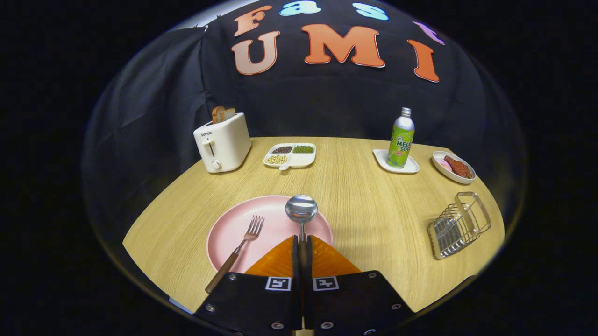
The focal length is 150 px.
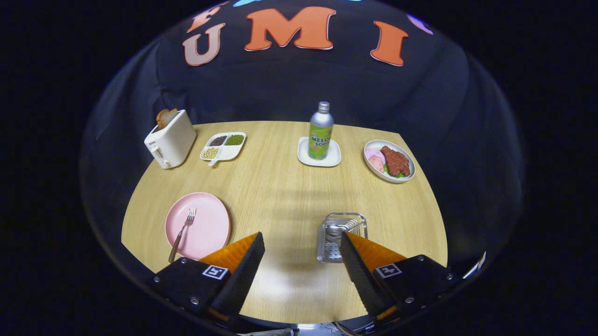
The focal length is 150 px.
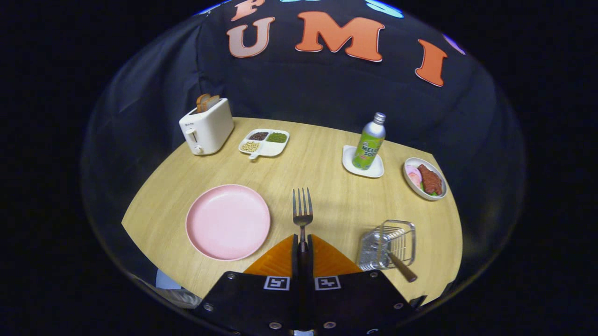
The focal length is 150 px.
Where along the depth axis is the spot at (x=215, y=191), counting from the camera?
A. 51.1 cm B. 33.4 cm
B
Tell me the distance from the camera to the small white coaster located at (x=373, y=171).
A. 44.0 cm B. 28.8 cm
A
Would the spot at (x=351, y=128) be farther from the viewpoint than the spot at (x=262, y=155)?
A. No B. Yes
B
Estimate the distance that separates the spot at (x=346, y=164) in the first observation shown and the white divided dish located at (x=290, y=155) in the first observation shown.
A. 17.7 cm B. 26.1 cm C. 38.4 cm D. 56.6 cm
A
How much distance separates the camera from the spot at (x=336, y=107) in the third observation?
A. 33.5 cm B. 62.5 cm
B
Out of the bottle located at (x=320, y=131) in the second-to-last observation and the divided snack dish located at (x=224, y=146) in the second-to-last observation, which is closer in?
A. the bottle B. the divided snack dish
A
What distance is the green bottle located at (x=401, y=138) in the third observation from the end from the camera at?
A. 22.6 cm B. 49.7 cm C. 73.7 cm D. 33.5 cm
D
